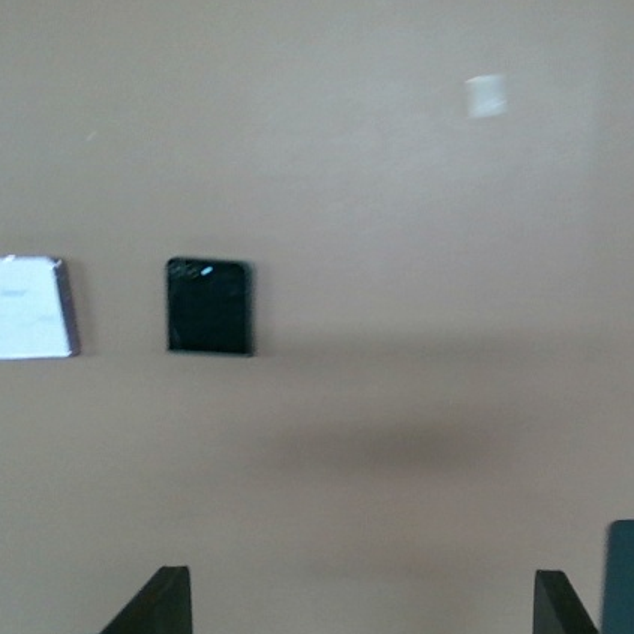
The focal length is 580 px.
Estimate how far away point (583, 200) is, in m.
0.49
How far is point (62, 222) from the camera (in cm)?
48.8
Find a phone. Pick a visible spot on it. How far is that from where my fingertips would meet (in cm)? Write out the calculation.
Where the fingertips would meet: pixel (363, 582), depth ≈ 16.4 cm
Phone: pixel (207, 290), depth ≈ 49.6 cm
Forward = object depth - fingertip depth = 49.6 - 16.4 = 33.2 cm
Right of the fingertips ≈ -15.4 cm
Down from the fingertips ≈ -12.5 cm
Total distance = sqrt(forward^2 + right^2 + down^2) = sqrt(33.2^2 + (-15.4)^2 + (-12.5)^2) = 38.7 cm
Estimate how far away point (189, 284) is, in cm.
49.5
